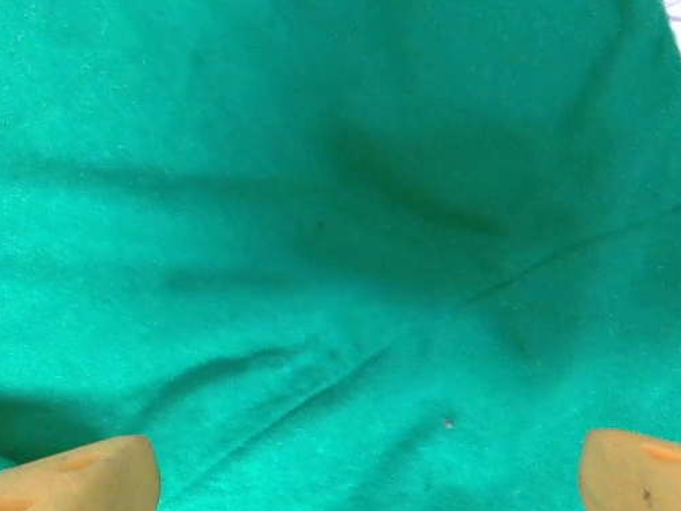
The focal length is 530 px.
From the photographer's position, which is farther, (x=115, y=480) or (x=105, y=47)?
(x=105, y=47)

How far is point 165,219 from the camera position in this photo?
0.16 meters

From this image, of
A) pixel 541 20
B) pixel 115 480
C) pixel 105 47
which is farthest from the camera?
pixel 105 47

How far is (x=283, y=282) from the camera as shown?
0.493ft

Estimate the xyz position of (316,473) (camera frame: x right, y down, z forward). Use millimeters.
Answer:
(-7, 62, 150)

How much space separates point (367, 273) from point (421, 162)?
34mm

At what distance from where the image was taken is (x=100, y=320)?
0.16 meters

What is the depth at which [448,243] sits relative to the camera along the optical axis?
142 millimetres

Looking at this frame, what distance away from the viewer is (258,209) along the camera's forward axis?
15.1 centimetres

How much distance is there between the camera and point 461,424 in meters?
0.14

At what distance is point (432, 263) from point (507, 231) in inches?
0.86

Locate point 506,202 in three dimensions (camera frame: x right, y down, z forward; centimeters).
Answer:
(4.4, -1.4, 13.9)

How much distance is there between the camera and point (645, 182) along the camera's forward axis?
0.13 meters

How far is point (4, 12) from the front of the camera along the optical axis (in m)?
0.16

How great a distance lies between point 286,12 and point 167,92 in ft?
0.14

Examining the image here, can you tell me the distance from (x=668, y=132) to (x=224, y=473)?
0.15 m

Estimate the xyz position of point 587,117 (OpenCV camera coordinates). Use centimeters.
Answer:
(6.4, -3.6, 13.4)

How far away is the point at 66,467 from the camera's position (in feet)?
0.26

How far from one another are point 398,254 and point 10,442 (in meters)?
0.14

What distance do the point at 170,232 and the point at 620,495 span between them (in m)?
0.13

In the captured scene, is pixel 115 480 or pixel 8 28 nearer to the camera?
pixel 115 480

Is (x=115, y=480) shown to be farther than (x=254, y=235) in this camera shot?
No

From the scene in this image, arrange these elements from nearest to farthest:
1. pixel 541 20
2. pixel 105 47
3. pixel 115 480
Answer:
pixel 115 480
pixel 541 20
pixel 105 47
